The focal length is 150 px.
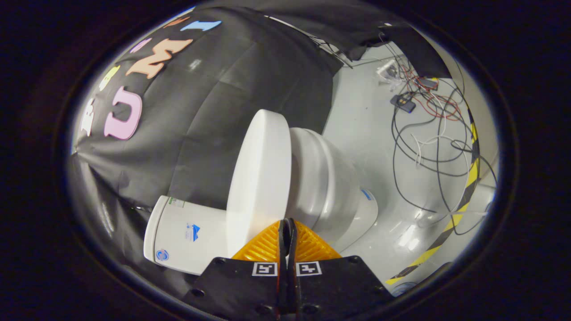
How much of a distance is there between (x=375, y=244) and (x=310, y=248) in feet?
1.547

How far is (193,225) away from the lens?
34.6 cm

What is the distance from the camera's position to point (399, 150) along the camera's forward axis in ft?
1.389

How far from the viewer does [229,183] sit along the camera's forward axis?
0.677m

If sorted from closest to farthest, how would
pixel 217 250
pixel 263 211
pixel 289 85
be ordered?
pixel 263 211 < pixel 217 250 < pixel 289 85

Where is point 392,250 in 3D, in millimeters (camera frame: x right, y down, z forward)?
(345, 322, 308)

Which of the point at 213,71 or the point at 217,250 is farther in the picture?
the point at 213,71

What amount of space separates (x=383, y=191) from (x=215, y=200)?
760 mm

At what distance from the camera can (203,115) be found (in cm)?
52.0

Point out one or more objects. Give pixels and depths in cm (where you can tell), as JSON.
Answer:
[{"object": "pale glossy floor", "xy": [370, 133], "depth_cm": 55.3}, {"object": "tank", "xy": [187, 236], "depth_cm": 29.9}, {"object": "bowl", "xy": [325, 183]}]

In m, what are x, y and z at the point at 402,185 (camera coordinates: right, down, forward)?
(0.386, 0.076, 0.383)

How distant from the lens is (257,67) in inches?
21.03

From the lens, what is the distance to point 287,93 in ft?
2.126

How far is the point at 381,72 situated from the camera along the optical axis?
1.430 ft

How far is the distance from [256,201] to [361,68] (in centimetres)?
107.0

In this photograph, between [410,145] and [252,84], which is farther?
[252,84]

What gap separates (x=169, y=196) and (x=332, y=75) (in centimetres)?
130.4

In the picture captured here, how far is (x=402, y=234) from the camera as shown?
1.032 feet
